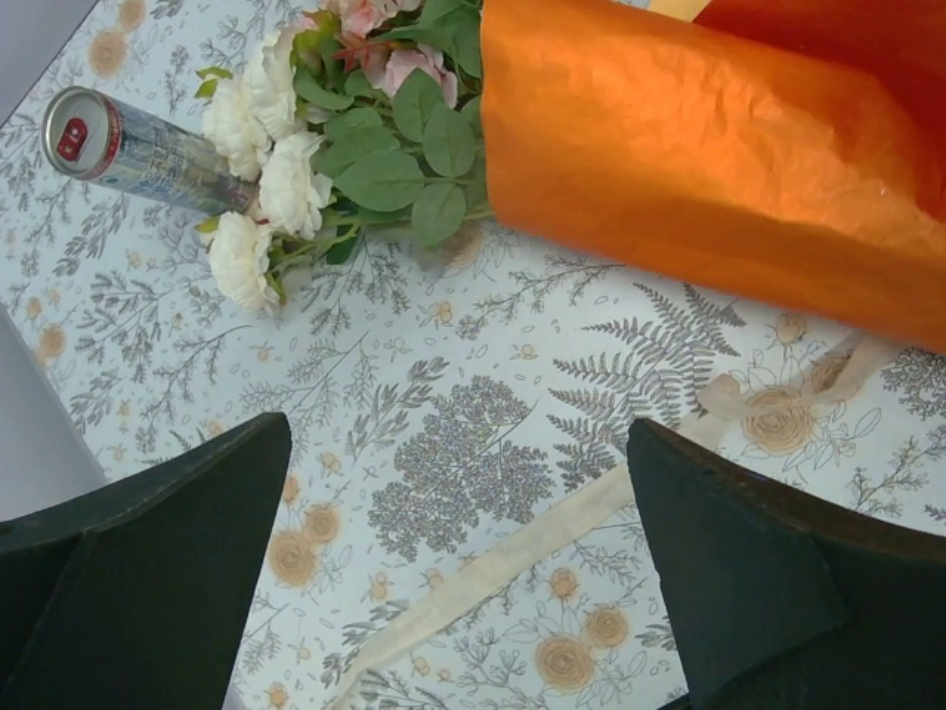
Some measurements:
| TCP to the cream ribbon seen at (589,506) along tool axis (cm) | 9.1 |
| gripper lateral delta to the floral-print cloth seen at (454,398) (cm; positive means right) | -0.4 |
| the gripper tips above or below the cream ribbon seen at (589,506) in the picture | above |
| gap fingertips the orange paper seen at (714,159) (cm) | 19.6 |
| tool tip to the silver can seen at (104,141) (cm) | 30.5 |
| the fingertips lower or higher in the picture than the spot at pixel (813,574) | higher |
